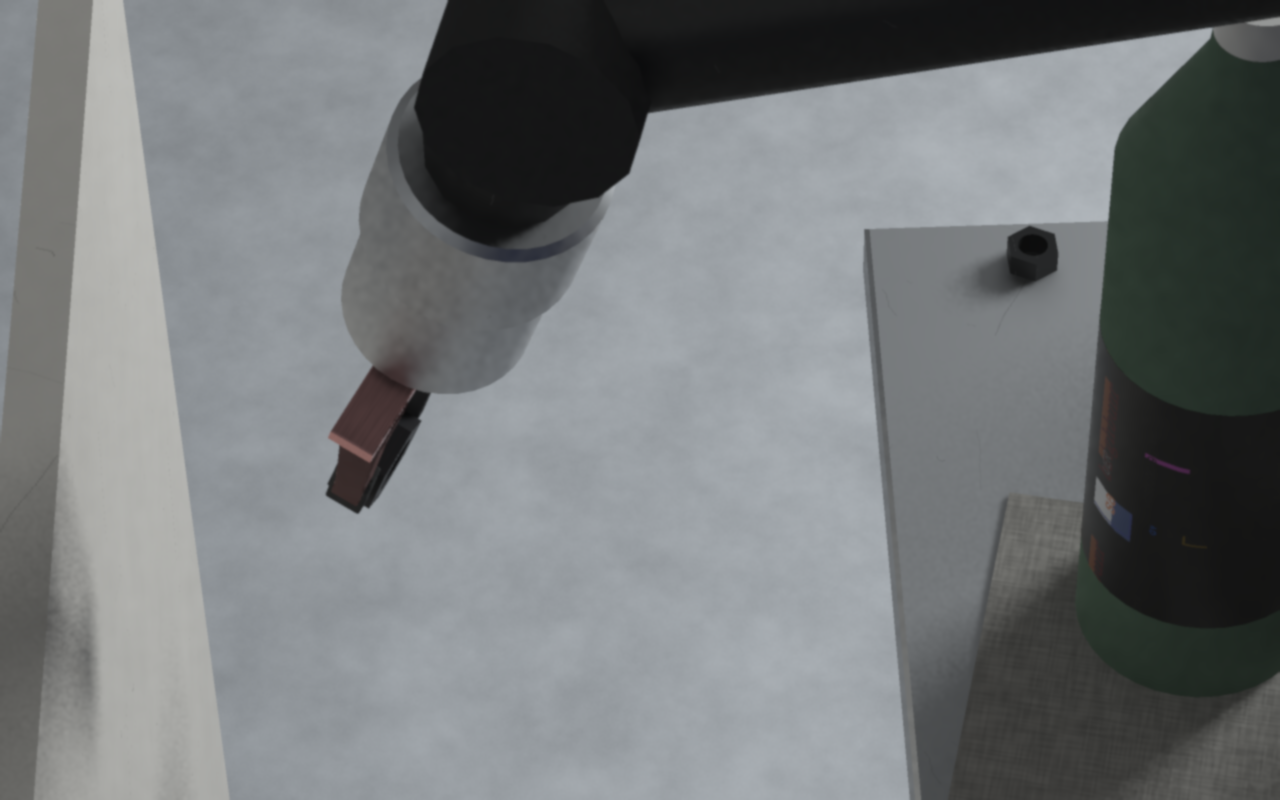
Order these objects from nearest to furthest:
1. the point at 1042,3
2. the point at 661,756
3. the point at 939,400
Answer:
1. the point at 1042,3
2. the point at 939,400
3. the point at 661,756

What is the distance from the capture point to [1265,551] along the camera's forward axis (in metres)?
1.631

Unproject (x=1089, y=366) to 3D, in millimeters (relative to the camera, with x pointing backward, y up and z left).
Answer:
(-1803, 13, -178)

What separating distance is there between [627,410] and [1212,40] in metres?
1.521

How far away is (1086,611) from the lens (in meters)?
1.697

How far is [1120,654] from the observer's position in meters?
1.687

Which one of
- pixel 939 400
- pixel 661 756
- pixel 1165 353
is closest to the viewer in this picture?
pixel 1165 353

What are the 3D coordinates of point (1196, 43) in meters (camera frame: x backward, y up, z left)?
(-3.233, 0.253, -0.395)

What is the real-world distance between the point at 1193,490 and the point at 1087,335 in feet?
0.718

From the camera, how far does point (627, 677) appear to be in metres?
2.852

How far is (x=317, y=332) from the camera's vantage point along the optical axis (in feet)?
10.025

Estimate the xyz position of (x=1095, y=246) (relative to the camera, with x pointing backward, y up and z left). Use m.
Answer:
(-1.848, 0.062, -0.185)

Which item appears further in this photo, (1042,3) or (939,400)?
(939,400)

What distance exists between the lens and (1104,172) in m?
3.147

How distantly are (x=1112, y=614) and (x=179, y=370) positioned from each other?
1.443 meters

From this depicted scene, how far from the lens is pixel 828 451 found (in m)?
2.977

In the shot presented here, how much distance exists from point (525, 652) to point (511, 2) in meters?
1.581

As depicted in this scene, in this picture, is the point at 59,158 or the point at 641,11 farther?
the point at 59,158

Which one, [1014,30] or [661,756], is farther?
[661,756]

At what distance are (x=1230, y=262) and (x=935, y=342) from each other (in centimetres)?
30.7

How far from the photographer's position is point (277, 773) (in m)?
2.805

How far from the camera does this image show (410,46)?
3.243 meters

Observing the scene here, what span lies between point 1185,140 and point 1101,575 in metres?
0.218
